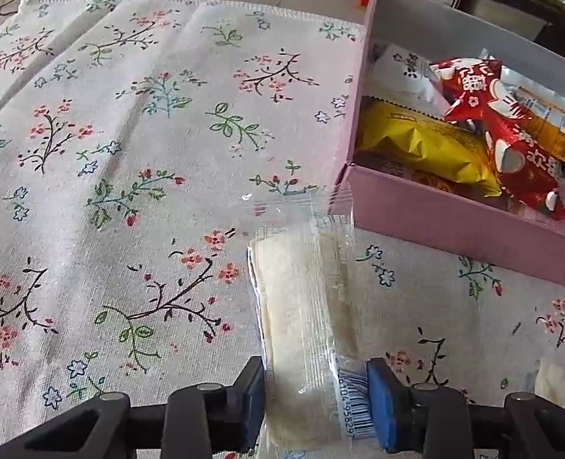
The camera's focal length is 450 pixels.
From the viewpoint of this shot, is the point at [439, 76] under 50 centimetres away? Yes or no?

Yes

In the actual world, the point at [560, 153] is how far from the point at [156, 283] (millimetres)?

238 millimetres

